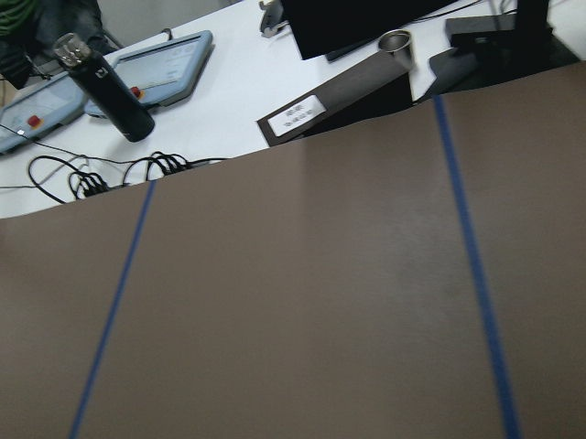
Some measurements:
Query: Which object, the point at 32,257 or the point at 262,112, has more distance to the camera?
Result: The point at 262,112
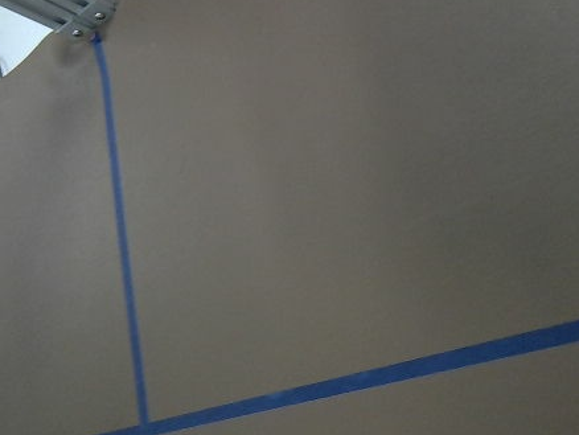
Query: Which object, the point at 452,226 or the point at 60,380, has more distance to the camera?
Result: The point at 60,380
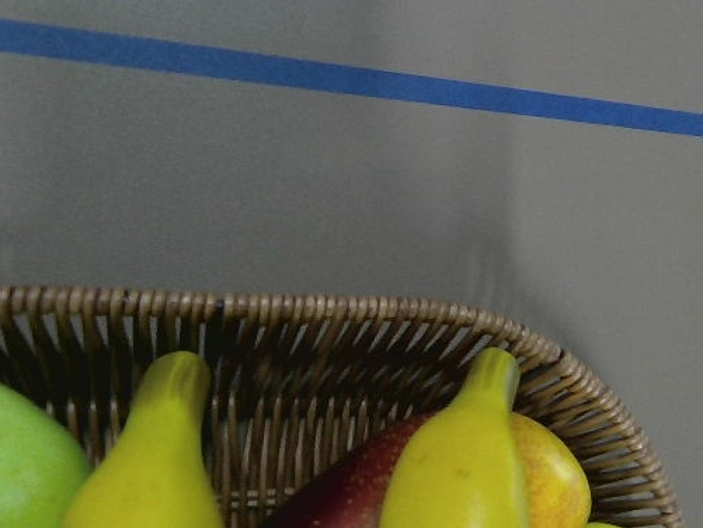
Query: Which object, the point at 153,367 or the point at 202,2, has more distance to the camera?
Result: The point at 202,2
